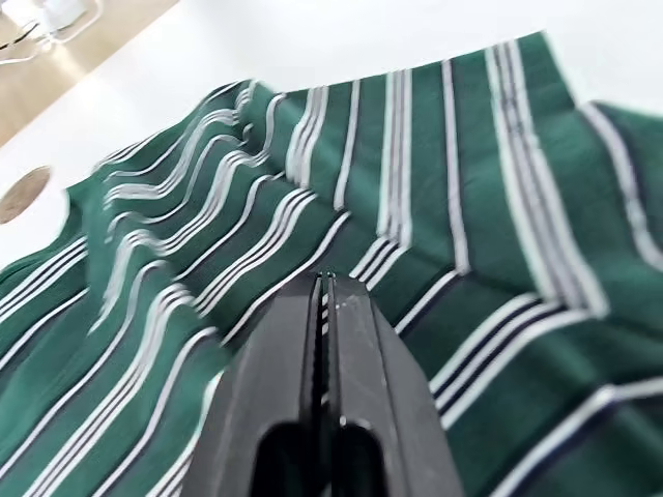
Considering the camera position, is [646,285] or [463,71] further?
[463,71]

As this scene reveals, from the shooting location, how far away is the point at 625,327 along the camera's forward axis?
6.4cm

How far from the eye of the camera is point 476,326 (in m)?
0.072

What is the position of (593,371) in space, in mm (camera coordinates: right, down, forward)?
(50, 20, 61)

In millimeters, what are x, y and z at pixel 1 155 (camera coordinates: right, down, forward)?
(-274, -91, 252)

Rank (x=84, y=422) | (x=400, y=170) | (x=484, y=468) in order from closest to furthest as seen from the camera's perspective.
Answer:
(x=484, y=468), (x=84, y=422), (x=400, y=170)

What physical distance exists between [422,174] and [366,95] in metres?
0.044

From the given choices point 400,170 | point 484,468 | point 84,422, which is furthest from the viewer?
point 400,170

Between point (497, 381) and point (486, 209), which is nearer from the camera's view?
point (497, 381)

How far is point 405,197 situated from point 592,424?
7.3 centimetres

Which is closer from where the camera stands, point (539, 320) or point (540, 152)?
point (539, 320)

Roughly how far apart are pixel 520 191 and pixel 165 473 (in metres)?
0.124

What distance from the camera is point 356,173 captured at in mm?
112

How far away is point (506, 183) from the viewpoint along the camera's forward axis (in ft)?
0.334

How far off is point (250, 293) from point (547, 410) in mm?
83

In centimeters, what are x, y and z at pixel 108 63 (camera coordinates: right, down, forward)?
(-19.8, -17.7, 27.3)

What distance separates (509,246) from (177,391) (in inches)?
3.53

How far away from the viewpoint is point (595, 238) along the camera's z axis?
92mm

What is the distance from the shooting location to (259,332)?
0.215 ft

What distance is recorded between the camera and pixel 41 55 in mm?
387

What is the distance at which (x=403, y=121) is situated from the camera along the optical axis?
122 millimetres

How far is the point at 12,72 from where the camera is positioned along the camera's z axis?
40.0 cm

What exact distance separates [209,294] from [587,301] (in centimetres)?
10.4
